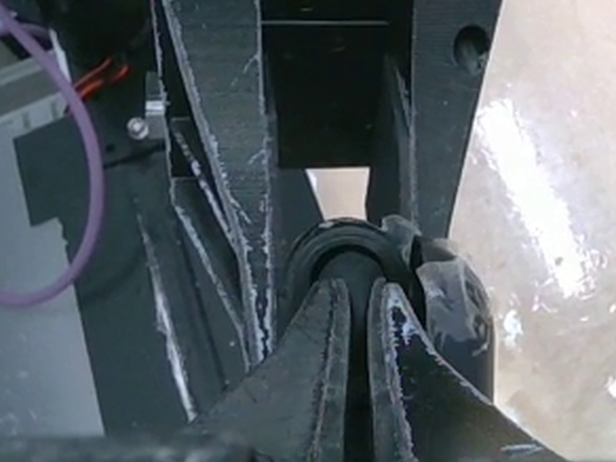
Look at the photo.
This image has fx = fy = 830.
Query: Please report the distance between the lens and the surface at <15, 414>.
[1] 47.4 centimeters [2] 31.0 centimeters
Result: [1] 47.4 centimeters
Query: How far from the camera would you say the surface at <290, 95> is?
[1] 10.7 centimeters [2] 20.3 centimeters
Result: [2] 20.3 centimeters
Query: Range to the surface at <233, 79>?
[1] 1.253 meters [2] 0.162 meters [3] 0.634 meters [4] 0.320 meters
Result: [2] 0.162 meters
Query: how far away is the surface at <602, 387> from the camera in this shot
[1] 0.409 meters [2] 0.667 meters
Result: [1] 0.409 meters
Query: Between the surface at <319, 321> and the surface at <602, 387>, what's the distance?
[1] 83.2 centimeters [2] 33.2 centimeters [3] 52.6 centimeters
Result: [2] 33.2 centimeters
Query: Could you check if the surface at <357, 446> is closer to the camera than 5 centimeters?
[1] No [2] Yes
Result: [1] No
